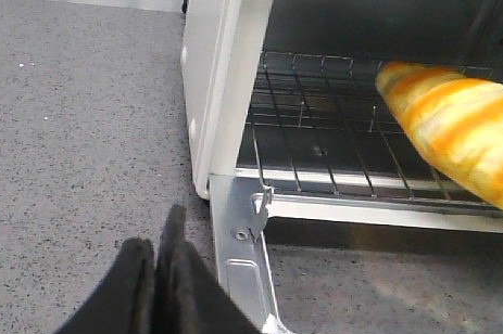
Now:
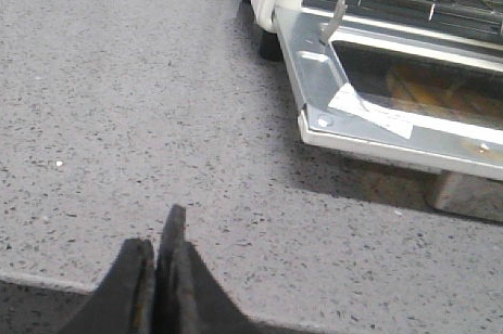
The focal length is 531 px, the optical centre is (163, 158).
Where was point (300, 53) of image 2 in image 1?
[229, 260]
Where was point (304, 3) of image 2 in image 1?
[239, 162]
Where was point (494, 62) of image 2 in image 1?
[425, 211]
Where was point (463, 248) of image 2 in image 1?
out of view
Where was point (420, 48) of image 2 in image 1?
[351, 209]
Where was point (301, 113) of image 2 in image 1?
out of view
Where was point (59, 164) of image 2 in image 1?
out of view
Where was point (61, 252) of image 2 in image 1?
out of view
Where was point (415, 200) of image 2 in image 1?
out of view
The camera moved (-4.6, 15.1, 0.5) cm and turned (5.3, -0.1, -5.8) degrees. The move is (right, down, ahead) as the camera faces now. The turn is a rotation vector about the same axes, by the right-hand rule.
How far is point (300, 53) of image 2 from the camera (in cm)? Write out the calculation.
Same point in image 1: (229, 260)
Lens distortion: small
With the camera's turn undone = (229, 260) rotated by (-5.3, 0.1, 5.8) degrees = (218, 318)
Shift in y = 318 - 53 = 265 px
Pixels from centre = 318 - 158 = 160 px
Depth = (focal length · move down - pixels from centre · move ahead) / shift = (531 · 15.1 - 160 · 0.5) / 265 = (8018.1 - 80) / 265 = 7938.1 / 265 = 30.0 cm
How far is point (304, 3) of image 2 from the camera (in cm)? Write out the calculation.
Same point in image 1: (239, 162)
Lens distortion: small
With the camera's turn undone = (239, 162) rotated by (-5.3, 0.1, 5.8) degrees = (237, 219)
Shift in y = 219 - 3 = 216 px
Pixels from centre = 219 - 158 = 61 px
Depth = (focal length · move down - pixels from centre · move ahead) / shift = (531 · 15.1 - 61 · 0.5) / 216 = (8018.1 - 30.5) / 216 = 7987.6 / 216 = 37.0 cm
